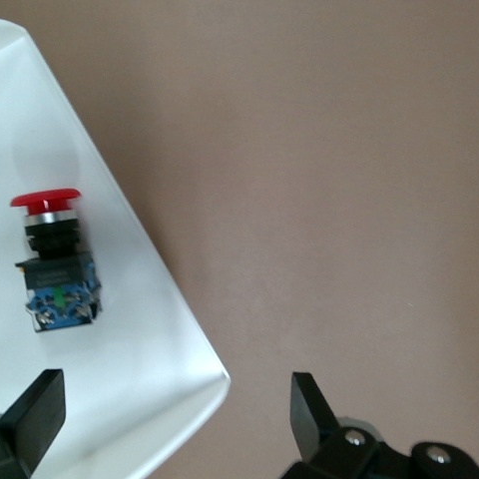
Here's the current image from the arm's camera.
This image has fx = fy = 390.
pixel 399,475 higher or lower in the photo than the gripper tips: Lower
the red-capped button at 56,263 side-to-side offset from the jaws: Left: 7.4 cm
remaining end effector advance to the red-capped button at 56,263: 6.1 cm
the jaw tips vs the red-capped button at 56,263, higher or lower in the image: Lower
